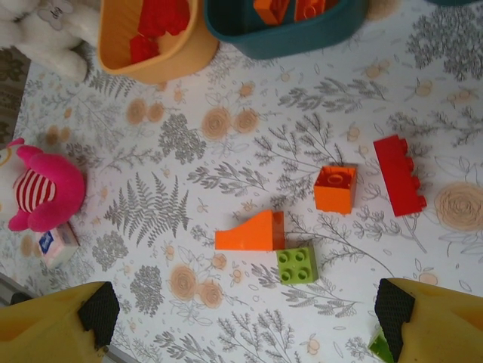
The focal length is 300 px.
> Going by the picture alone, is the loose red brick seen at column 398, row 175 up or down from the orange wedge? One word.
up
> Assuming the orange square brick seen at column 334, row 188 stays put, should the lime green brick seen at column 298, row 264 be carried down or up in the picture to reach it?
up
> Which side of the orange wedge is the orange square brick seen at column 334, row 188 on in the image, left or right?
right
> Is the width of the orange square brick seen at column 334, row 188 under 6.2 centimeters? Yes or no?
yes
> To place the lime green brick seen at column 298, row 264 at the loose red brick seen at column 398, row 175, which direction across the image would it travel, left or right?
right
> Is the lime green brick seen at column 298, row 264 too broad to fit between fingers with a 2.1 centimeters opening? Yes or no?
yes
